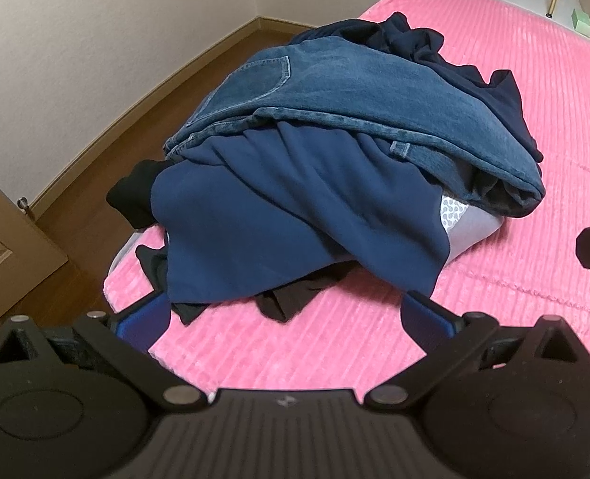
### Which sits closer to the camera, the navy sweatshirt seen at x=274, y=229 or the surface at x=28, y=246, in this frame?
The navy sweatshirt seen at x=274, y=229

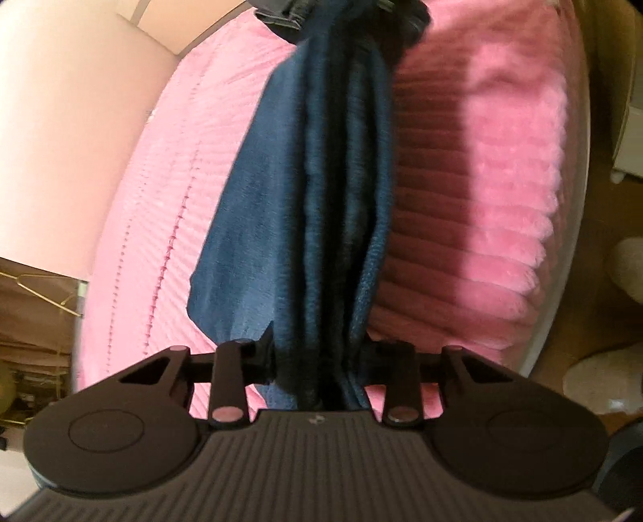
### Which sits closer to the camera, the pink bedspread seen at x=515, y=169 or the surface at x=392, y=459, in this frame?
The surface at x=392, y=459

